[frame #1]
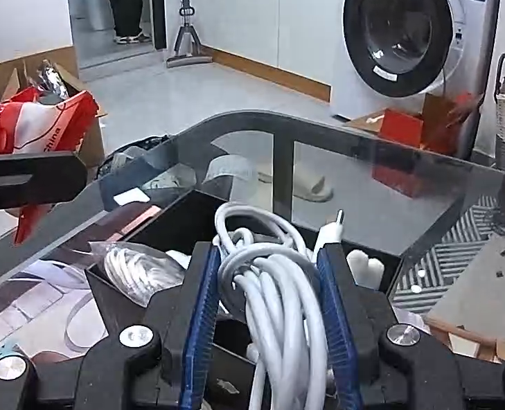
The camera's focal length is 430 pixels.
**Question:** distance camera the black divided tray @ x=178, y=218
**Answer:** 0.33 metres

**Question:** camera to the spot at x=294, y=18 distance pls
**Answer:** 1.75 metres

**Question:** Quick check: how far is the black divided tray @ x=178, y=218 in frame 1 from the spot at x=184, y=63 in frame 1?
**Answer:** 2.18 metres

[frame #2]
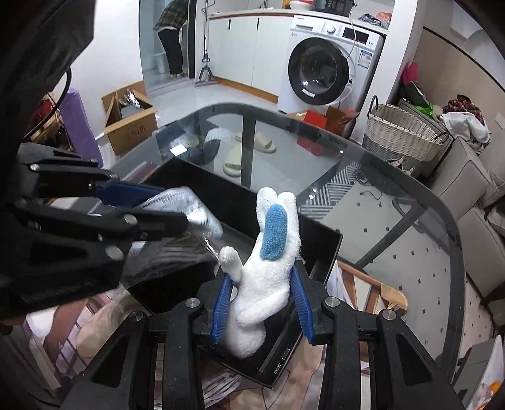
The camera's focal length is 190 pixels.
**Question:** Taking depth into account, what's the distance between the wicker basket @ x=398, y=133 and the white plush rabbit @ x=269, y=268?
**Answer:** 0.91 metres

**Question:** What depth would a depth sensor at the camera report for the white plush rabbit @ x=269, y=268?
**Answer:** 0.11 metres

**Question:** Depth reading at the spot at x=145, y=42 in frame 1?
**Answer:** 2.54 metres

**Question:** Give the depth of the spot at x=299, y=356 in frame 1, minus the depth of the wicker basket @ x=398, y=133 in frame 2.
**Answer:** -0.54 metres

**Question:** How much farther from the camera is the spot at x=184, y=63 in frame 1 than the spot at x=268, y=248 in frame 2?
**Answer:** 2.21 metres

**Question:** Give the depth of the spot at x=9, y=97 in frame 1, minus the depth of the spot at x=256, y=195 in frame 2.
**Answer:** 1.04 metres

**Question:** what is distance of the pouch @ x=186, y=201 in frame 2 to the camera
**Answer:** 0.14 metres

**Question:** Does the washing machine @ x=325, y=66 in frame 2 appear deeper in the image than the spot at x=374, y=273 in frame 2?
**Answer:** yes

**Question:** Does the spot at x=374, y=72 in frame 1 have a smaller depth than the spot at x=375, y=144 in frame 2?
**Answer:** no

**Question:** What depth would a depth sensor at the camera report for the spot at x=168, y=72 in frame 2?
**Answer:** 2.03 metres

